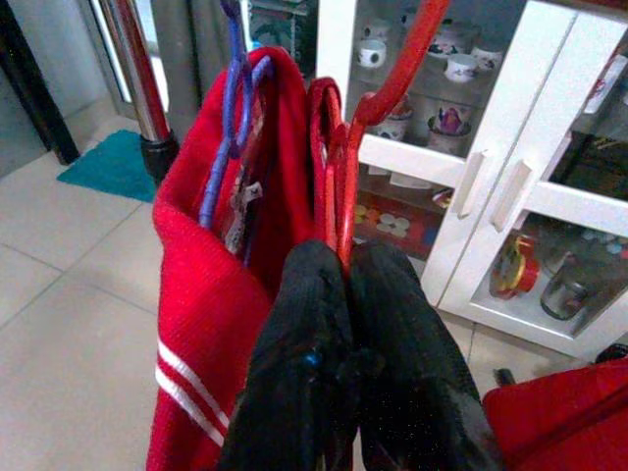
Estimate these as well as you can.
Input: Along the viewing direction, how far away is pixel (64, 284)?
Output: 1075mm
Input: What's the camera depth reading for pixel (423, 149)?
Output: 757mm
Input: Guess how far pixel (378, 358) is from the lens.
Output: 62mm
Input: How far away from the viewer does pixel (467, 239) sit?
Output: 823mm
Input: Give me the depth of pixel (533, 195).
Output: 704mm
Input: Estimate how far pixel (423, 149) lies from pixel (493, 225) in the physical scene.
Output: 203mm
Input: Camera distance of pixel (493, 225)?
Output: 772mm
Input: Tell me the distance between the camera and pixel (488, 242).
Output: 808mm
